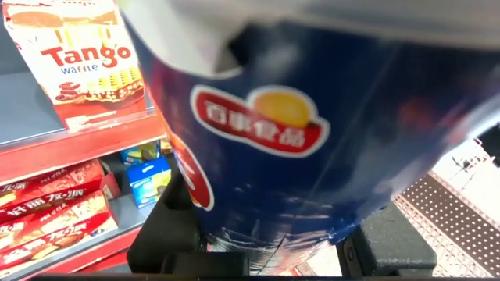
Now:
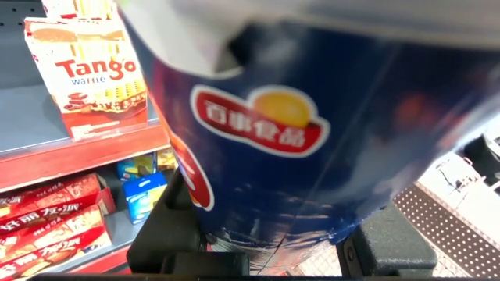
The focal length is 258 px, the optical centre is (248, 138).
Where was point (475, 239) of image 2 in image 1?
[485, 227]
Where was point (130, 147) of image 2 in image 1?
[129, 137]
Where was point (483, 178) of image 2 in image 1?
[492, 158]
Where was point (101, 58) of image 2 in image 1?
[92, 45]
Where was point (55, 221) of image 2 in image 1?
[61, 207]
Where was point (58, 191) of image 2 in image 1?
[62, 177]
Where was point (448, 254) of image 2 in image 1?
[456, 242]
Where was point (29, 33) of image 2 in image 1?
[8, 18]
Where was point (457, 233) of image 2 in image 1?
[466, 221]
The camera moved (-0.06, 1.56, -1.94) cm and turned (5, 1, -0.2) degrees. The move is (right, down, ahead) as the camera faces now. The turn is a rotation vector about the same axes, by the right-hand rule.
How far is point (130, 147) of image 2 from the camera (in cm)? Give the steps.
Same point in image 1: (129, 137)
Lens distortion: small
Without the rotation = (129, 137) rotated by (-5, -1, 0.2) degrees = (123, 159)
Parallax in y = 159 - 147 = 12 px
Pixels from centre = 159 - 138 = 21 px
Depth = (focal length * move down - pixels from centre * move ahead) / parallax = (258 * 1.56 - 21 * (-1.94)) / 12 = (402.48 - (-40.74)) / 12 = 443.22 / 12 = 36.9 cm
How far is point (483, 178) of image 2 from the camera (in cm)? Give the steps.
Same point in image 1: (492, 158)
Lens distortion: small
Without the rotation = (492, 158) rotated by (-5, -1, 0.2) degrees = (486, 181)
Parallax in x = 486 - 483 = 3 px, too small to triangulate
Depth ~ 166.9 cm
